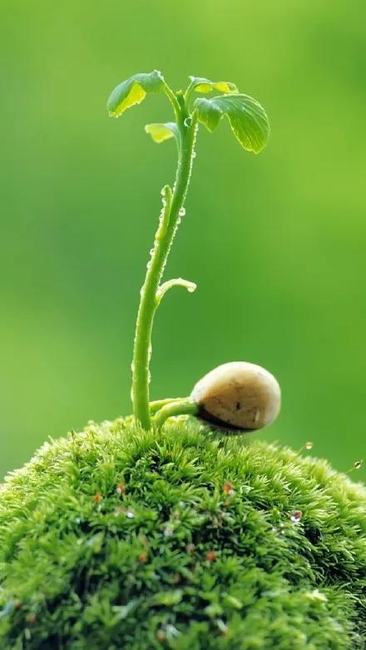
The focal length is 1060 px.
Q1. How far into the scene is the green leaf @ (238, 118), counting from the camera?
[A] 44.1 cm [B] 21.8 cm
A1. [B] 21.8 cm

Q2. What's the camera's distance to the brown seed @ (238, 396)?
[A] 22.2 cm [B] 39.5 cm
A2. [A] 22.2 cm

Q3. What depth does the camera see the green sprout at?
[A] 49.3 cm [B] 73.5 cm [C] 22.2 cm [D] 33.1 cm
A3. [C] 22.2 cm

